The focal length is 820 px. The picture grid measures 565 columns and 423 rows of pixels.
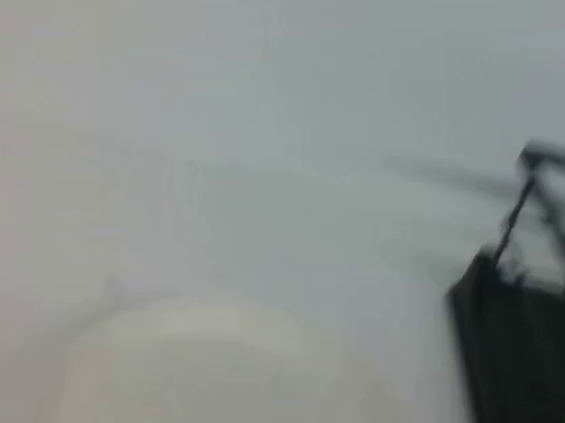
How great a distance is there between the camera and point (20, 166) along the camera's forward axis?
56.5cm

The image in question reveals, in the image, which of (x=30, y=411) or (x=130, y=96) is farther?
(x=130, y=96)

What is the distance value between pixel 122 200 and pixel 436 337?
231 millimetres

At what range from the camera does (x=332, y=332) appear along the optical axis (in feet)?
1.691

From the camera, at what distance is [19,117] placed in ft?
1.984

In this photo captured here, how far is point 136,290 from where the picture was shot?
49.9cm

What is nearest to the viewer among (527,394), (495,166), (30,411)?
(30,411)

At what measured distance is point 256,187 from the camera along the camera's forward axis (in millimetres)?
619

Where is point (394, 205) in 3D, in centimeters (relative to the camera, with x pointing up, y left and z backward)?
(0.5, -8.5, -62.0)

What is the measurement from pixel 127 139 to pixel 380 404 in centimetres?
27.2

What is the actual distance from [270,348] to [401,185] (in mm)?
183

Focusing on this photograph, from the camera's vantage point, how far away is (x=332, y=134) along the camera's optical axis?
0.587m

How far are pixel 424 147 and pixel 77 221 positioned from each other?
9.63 inches

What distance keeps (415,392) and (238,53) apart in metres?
0.251

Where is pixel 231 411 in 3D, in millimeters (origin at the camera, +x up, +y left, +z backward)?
(-107, 27, -444)

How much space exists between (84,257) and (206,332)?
9.1 centimetres

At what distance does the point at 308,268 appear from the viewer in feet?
1.837

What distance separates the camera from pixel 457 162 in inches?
23.29

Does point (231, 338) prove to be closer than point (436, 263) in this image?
Yes

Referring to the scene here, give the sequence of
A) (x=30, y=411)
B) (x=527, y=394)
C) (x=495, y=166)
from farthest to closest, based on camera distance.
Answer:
(x=495, y=166) > (x=527, y=394) > (x=30, y=411)

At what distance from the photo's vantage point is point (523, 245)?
0.636 meters

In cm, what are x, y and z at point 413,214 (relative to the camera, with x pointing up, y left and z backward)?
(-0.3, -10.1, -62.4)

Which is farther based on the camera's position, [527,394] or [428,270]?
[428,270]
